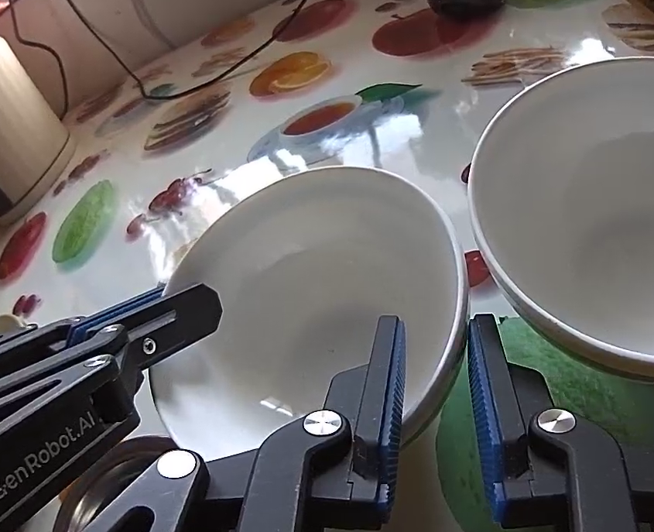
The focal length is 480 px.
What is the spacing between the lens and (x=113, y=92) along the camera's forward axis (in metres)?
0.589

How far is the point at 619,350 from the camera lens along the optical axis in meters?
0.081

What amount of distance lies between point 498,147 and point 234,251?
10.5 cm

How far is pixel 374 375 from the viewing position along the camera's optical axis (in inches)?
3.88

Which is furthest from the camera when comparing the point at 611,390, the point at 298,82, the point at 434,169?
the point at 298,82

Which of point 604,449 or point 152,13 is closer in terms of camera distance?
point 604,449

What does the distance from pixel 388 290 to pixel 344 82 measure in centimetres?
21.8

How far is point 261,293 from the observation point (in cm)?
18.4

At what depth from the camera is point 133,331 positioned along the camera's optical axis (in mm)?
145

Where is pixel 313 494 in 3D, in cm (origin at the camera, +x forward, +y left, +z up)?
(7.2, 0.4, -3.7)

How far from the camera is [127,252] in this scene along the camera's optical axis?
32.0cm

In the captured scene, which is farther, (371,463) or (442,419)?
(442,419)

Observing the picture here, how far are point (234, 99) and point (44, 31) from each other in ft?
1.394

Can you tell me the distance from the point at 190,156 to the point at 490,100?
23.1 centimetres

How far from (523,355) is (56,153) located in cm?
53.0

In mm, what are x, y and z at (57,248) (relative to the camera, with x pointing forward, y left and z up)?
(377, 243, 7)

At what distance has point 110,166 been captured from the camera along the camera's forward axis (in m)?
0.423

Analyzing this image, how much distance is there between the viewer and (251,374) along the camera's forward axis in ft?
0.566

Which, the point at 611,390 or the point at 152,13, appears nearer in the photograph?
the point at 611,390

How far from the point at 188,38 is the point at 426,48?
39.5 centimetres

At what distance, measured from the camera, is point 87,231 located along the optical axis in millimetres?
367

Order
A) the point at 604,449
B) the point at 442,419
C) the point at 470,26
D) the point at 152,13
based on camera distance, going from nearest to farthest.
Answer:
the point at 604,449 → the point at 442,419 → the point at 470,26 → the point at 152,13

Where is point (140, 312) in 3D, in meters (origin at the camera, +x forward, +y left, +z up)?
(0.152, 0.063, -0.017)
